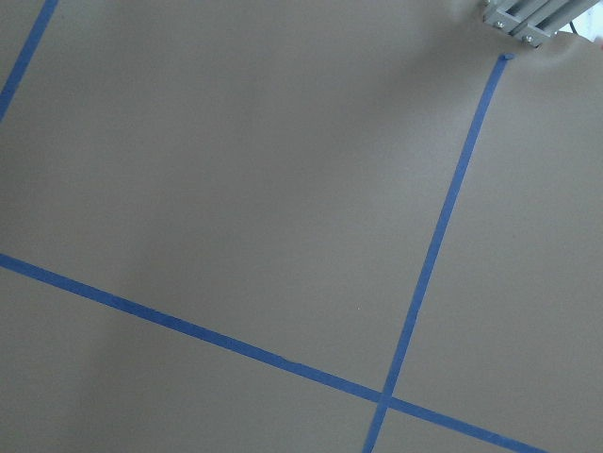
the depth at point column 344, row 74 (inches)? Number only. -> 16.2
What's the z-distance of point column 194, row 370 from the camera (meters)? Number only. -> 0.376
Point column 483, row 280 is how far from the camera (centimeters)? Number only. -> 41.9
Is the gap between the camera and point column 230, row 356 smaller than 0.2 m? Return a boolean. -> false
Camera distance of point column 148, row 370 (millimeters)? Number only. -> 370
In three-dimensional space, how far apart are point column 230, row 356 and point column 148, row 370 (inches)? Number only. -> 2.7
